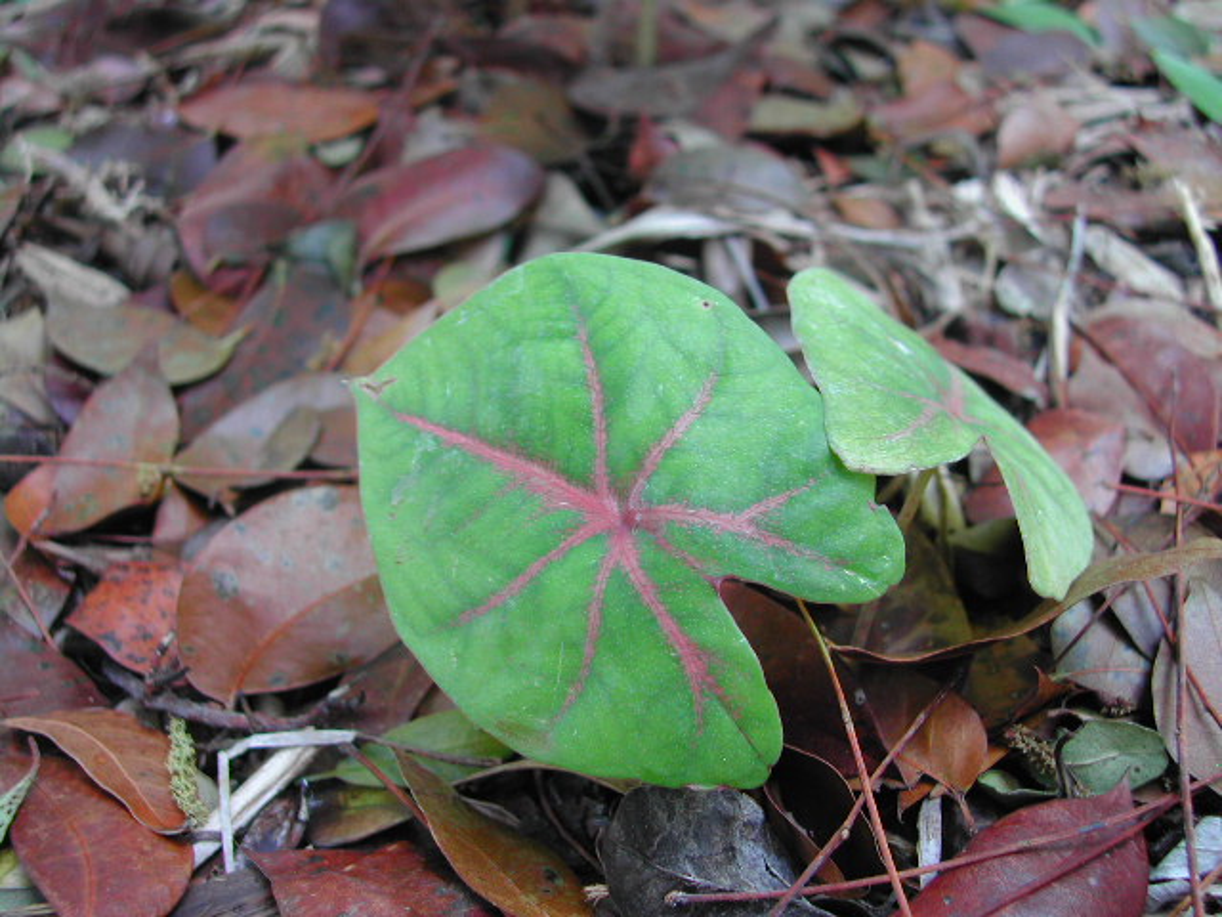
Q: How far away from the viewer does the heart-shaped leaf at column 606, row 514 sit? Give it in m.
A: Close to 0.230 meters.
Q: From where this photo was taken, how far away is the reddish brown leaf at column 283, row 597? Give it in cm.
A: The reddish brown leaf at column 283, row 597 sits about 27.6 centimeters away.
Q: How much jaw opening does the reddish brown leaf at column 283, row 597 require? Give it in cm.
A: The reddish brown leaf at column 283, row 597: about 4.2 centimeters.
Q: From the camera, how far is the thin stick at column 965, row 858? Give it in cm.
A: It's about 22.5 centimeters away.
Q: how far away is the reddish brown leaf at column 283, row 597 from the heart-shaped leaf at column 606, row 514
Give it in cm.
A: 8.9 centimeters or so.
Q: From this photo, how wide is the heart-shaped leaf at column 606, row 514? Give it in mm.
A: My estimate is 105 millimeters.
